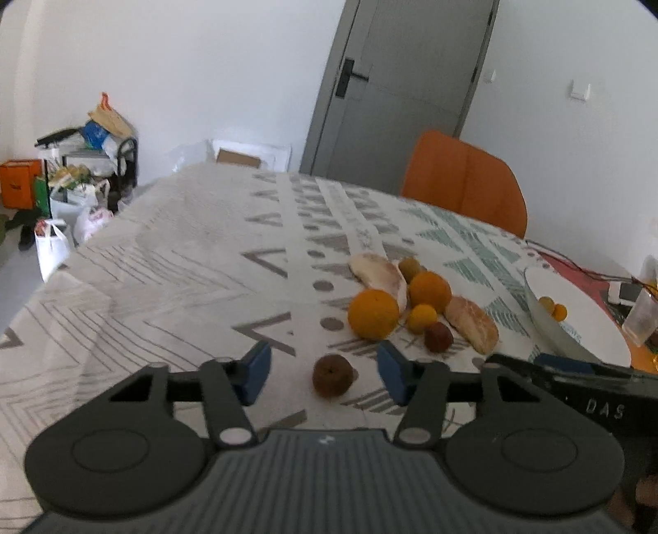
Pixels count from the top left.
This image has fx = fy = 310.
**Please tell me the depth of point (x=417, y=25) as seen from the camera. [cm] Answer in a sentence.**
From where the picture was taken, point (x=417, y=25) is about 124.4 cm away.

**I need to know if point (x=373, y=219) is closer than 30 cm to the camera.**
nope

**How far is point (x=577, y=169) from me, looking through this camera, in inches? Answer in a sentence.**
From the lens, point (x=577, y=169) is about 32.6 in away.

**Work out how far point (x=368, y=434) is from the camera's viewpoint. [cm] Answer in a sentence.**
From where the picture was taken, point (x=368, y=434) is about 6.0 cm away.

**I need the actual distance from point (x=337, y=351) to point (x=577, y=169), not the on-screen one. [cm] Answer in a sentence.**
A string stretched from point (x=337, y=351) to point (x=577, y=169) would measure 122.6 cm.

